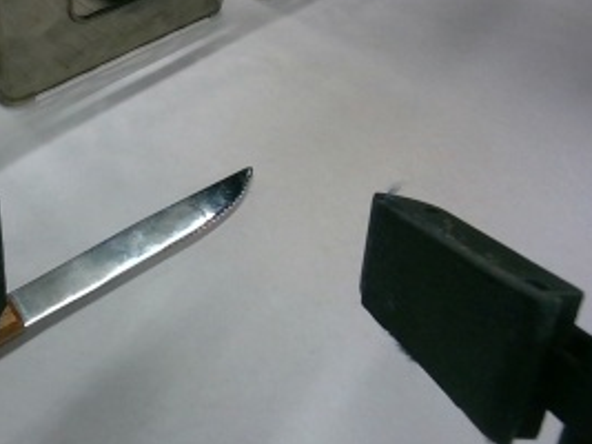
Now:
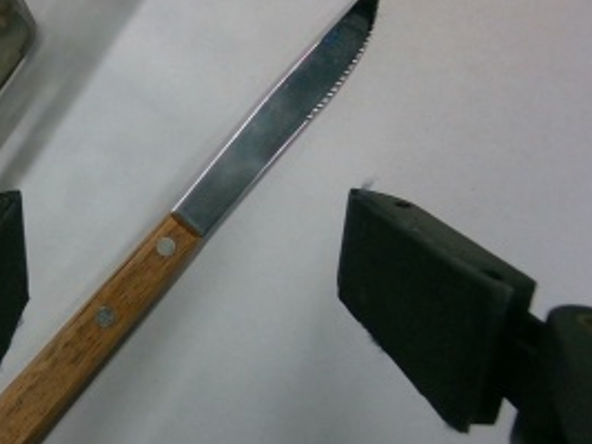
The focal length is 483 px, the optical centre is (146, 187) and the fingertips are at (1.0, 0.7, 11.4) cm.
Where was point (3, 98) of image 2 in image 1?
out of view
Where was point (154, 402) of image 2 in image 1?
out of view
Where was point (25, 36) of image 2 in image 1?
out of view
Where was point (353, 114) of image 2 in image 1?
[208, 260]
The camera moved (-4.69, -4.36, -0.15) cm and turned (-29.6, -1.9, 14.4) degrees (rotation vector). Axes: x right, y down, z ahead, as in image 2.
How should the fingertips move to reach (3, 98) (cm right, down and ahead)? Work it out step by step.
Same point in image 1: out of view, so can't triangulate
Depth ≈ 16.9 cm
Right of the camera = (x − centre x) × depth / focal length = (3 − 146) × 16.9 / 483 = -5.0 cm
Down from the camera = (y − centre y) × depth / focal length = (98 − 187) × 16.9 / 483 = -3.1 cm
Offset = (right, down, depth) − fingertips = (-5.0, -3.1, 16.9) − (1.0, 0.7, 11.4) = (-6.0, -3.8, 5.5) cm
Would closing now pinch that exact spot? no
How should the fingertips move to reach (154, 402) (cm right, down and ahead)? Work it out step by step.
Same point in image 1: out of view, so can't triangulate
Depth ≈ 14.6 cm
Right of the camera = (x − centre x) × depth / focal length = (154 − 146) × 14.6 / 483 = 0.2 cm
Down from the camera = (y − centre y) × depth / focal length = (402 − 187) × 14.6 / 483 = 6.5 cm
Offset = (right, down, depth) − fingertips = (0.2, 6.5, 14.6) − (1.0, 0.7, 11.4) = (-0.8, 5.8, 3.2) cm
Would closing now pinch that exact spot? no
